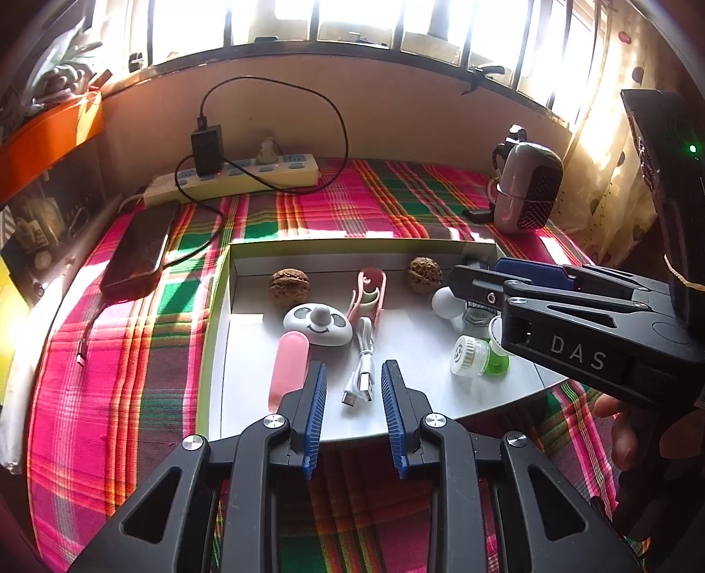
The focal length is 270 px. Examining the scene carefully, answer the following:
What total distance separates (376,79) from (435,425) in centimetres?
49.1

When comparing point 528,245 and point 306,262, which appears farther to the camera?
point 528,245

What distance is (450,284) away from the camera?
15.1 centimetres

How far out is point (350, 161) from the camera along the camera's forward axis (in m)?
0.439

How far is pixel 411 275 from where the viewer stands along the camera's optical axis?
21.3cm

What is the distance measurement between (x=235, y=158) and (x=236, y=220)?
0.204 meters

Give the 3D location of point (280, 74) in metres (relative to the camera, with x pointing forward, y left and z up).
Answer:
(0.311, 0.115, 0.355)

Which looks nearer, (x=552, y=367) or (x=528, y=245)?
(x=552, y=367)

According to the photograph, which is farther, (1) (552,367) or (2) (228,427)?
(2) (228,427)

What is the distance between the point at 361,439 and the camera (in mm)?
114

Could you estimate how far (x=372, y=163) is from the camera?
17.46 inches

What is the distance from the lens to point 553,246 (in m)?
0.339

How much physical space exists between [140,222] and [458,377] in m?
0.378

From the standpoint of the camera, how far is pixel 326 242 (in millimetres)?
207

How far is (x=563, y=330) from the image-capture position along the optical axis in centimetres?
6.4

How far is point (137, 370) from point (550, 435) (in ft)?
1.018

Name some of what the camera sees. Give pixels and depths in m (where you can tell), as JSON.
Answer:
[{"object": "white cap", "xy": [468, 355], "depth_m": 0.159}, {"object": "panda-face gadget", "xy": [317, 324], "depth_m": 0.167}, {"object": "power strip", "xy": [245, 180], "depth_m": 0.316}, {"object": "white USB cable", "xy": [362, 372]}, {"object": "pink clip", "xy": [369, 295], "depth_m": 0.201}, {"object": "phone", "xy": [139, 251], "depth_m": 0.214}]

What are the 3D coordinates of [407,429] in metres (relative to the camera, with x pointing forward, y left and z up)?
(0.073, -0.016, -0.039)
